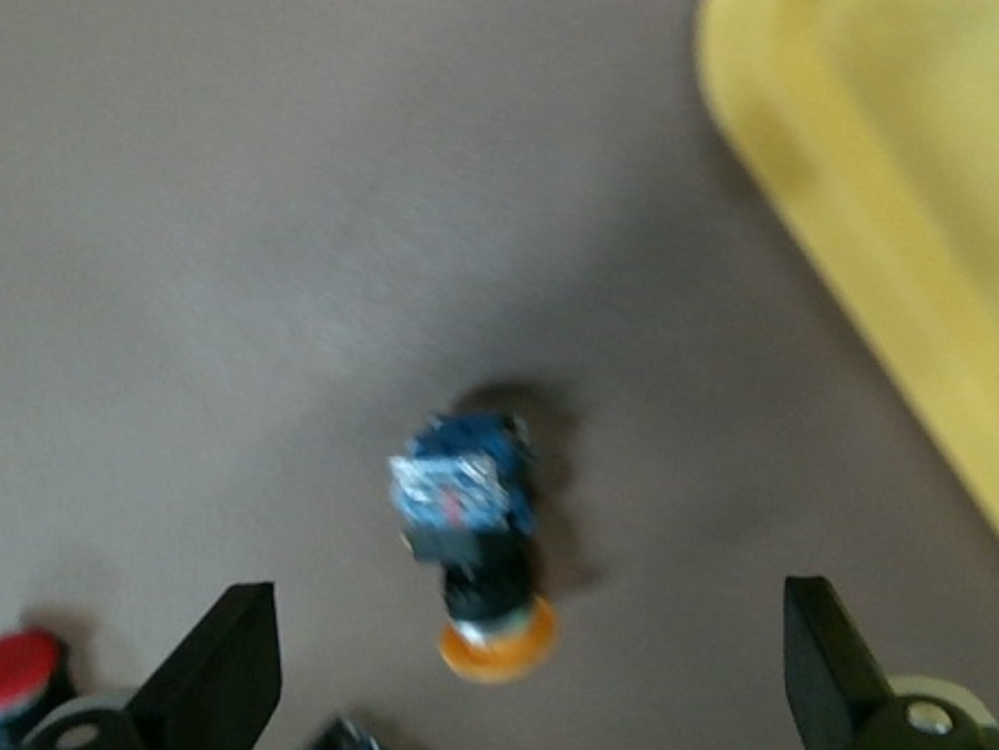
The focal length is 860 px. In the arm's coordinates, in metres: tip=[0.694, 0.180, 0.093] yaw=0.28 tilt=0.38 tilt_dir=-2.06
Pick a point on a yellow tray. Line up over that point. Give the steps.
Yellow tray: at (995, 38)
Where the gripper would land: (636, 365)
Error right in the picture ≈ 0.082 m
Error up in the picture ≈ 0.094 m
Picture right, in the arm's axes = (cos(yaw), sin(yaw)) = (cos(0.28), sin(0.28)) = (0.961, 0.276)
Picture up, in the arm's axes = (-sin(yaw), cos(yaw)) = (-0.276, 0.961)
Move = error right * picture right + error up * picture up = 0.082 * (0.961, 0.276) + 0.094 * (-0.276, 0.961) = (0.053, 0.113) m
Goal = tip + move = (0.694, 0.180) + (0.053, 0.113) = (0.747, 0.293) m
Distance to move = sqrt(0.053^2 + 0.113^2) = 0.125 m
Already lined up (within 0.02 m)? 0.125 >= 0.02, so no
